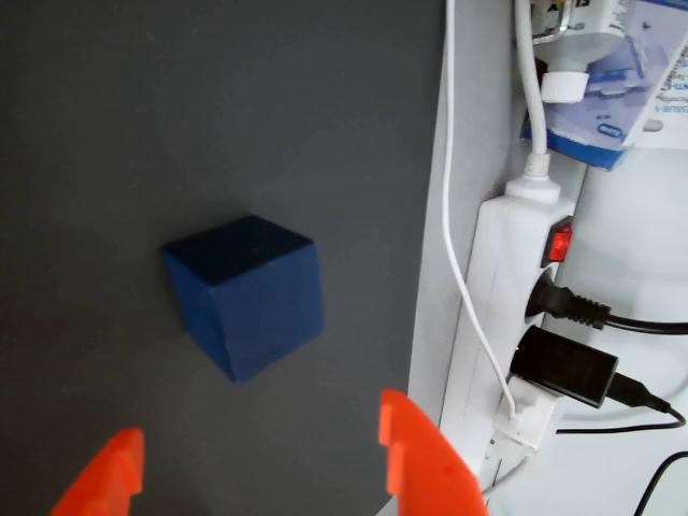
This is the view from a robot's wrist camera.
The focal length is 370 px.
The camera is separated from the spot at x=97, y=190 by 11.5 cm.
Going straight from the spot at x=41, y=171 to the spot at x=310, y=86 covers 10.1 cm.
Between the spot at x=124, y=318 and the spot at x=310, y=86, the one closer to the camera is the spot at x=124, y=318.
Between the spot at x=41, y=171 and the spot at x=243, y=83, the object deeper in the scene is the spot at x=243, y=83.
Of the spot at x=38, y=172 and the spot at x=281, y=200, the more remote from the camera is the spot at x=281, y=200.
